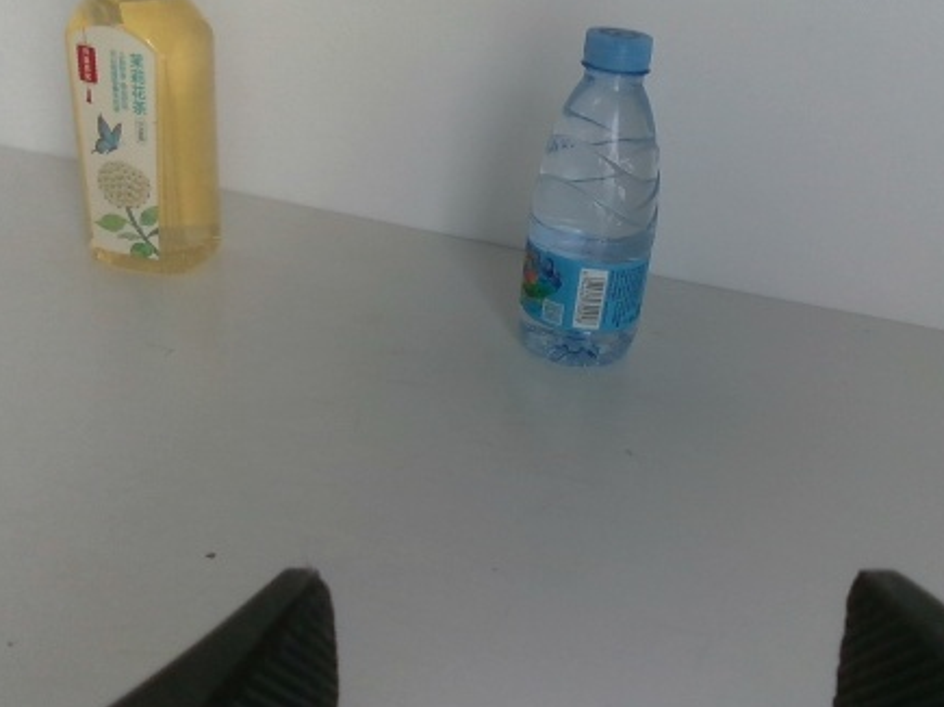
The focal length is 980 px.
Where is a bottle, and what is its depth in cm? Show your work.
Location: (593, 220)
Endpoints: (574, 365), (617, 30)
Apparent size = sqrt((617 - 574)**2 + (365 - 30)**2) = 338 px
Physical size ~ 16.7 cm
Depth = focal length * physical size / apparent size = 980 * 16.7 / 338 = 48.4 cm
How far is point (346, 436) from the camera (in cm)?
43.9
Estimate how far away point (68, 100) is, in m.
0.669
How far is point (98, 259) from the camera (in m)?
0.567
